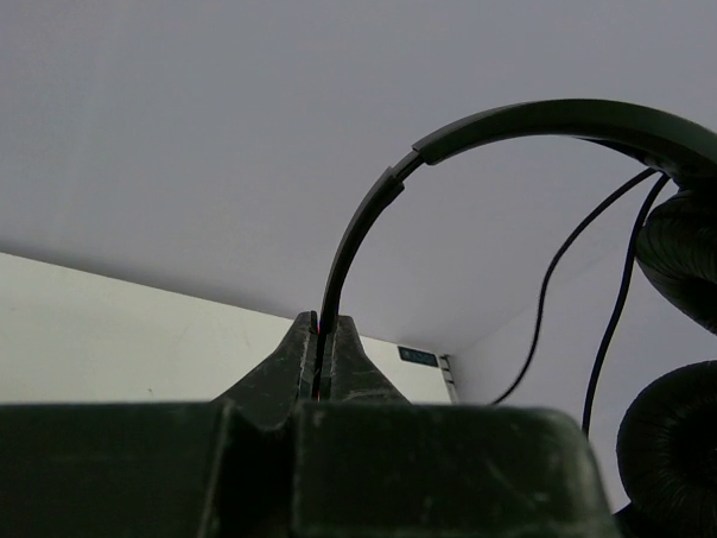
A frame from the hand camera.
Prompt: What's the as-the-crow-flies distance from the thin headband at (366, 215) to the earcups at (686, 460)?
Response: 137 mm

Prompt: Using depth, how far is pixel (121, 88) from pixel (463, 95)?
Response: 374 mm

Prompt: How far is the earcups at (686, 460) from me, looking through this camera?
Response: 157 mm

